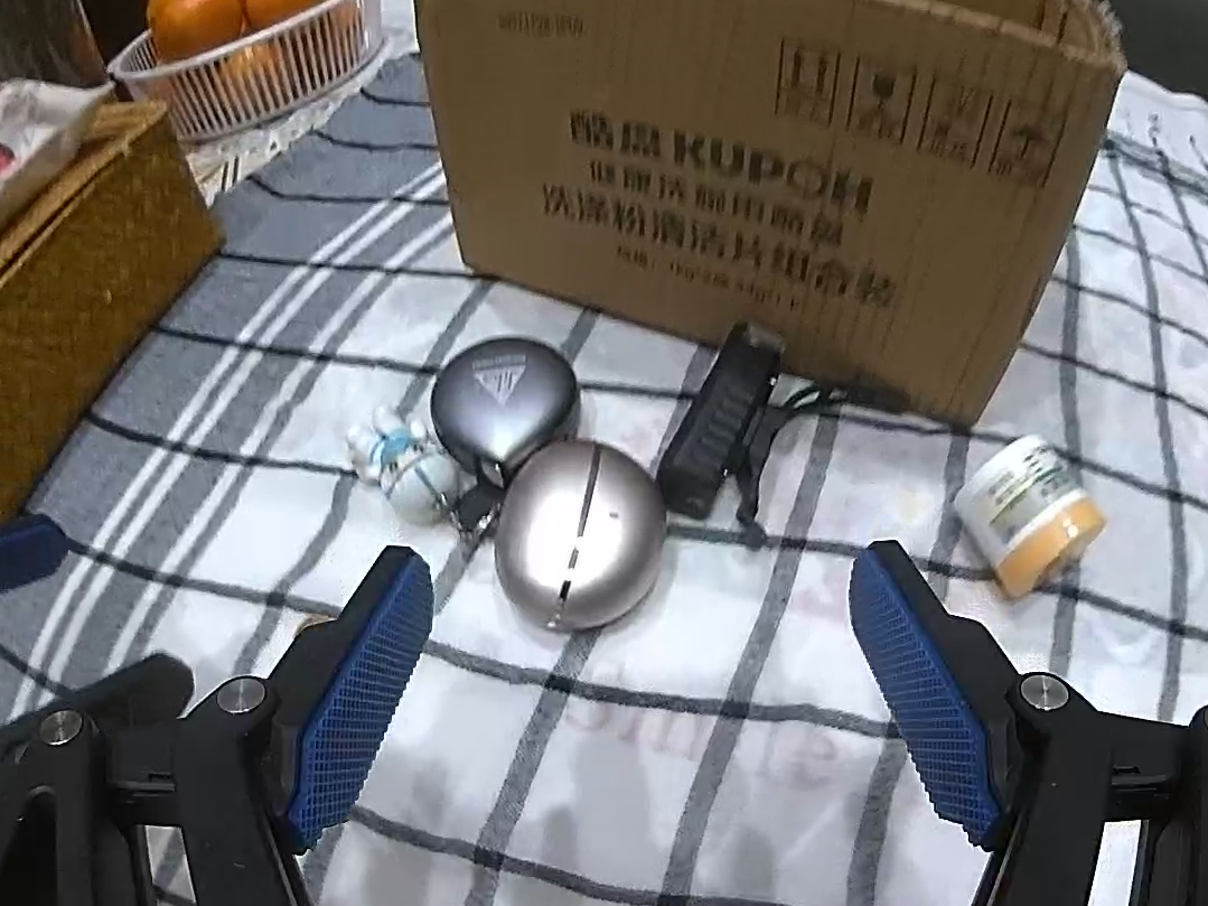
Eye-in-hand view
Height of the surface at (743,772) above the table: 0.0 inches
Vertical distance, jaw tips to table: 3.2 inches
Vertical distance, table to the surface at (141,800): 5.2 inches
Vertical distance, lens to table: 8.0 inches
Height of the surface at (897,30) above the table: 5.7 inches
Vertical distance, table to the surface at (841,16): 5.7 inches
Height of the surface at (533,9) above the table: 5.2 inches
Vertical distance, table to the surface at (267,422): 0.0 inches
